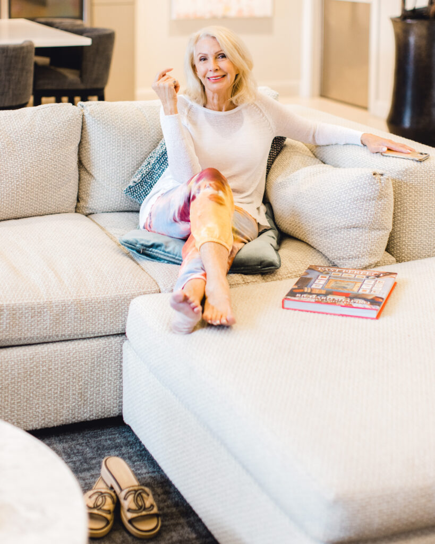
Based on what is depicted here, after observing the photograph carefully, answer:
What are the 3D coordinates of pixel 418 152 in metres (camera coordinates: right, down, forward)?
(0.63, -0.38, 2.21)

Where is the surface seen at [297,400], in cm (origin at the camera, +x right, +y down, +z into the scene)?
(15, 24, 134)

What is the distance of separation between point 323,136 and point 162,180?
58 centimetres

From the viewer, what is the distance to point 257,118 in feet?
7.65

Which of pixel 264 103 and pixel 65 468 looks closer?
pixel 65 468

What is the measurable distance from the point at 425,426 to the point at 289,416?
0.25 meters

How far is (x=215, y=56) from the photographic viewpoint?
2240 mm

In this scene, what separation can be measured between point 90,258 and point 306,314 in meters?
0.68

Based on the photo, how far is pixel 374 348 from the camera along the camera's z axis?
60.4 inches

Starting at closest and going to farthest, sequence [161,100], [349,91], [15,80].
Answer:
[161,100] < [15,80] < [349,91]

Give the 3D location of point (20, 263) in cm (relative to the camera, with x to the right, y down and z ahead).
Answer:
(-55, -2, 196)

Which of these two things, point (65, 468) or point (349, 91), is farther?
point (349, 91)

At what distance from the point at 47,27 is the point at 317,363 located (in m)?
4.02

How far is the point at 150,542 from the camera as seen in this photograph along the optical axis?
59.7 inches

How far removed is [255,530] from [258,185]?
129 centimetres

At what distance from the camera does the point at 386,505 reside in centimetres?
115

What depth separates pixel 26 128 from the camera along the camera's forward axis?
2.31 meters

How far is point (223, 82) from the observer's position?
225 centimetres

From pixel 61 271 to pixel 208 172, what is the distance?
493mm

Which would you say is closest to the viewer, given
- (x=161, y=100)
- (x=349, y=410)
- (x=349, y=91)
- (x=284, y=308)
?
(x=349, y=410)

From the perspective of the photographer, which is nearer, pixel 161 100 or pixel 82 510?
pixel 82 510

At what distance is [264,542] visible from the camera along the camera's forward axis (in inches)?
51.4

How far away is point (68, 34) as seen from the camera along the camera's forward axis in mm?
4398
